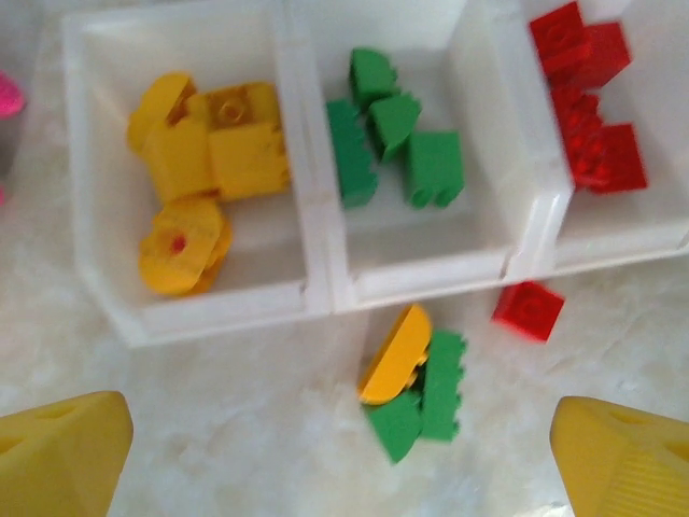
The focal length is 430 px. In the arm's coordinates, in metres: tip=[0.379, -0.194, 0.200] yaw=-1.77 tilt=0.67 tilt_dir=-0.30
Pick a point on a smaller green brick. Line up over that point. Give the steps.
Smaller green brick: pixel (434, 175)
Where the gripper would land: (317, 374)
Offset right in the image ≈ 0.070 m
Offset up in the image ≈ 0.123 m
Image right, in the arm's axes = (cos(yaw), sin(yaw)) = (cos(-1.77), sin(-1.77)) = (-0.198, -0.980)
Image up, in the arm's axes = (-sin(yaw), cos(yaw)) = (0.980, -0.198)
Move = offset right × image right + offset up × image up = 0.070 × (-0.198, -0.980) + 0.123 × (0.980, -0.198) = (0.107, -0.093) m
Goal = tip + move = (0.379, -0.194) + (0.107, -0.093) = (0.486, -0.287) m
Distance to move = √(0.107² + (-0.093)²) = 0.142 m
Already lined up (within 0.02 m)? 0.142 ≥ 0.02, so no
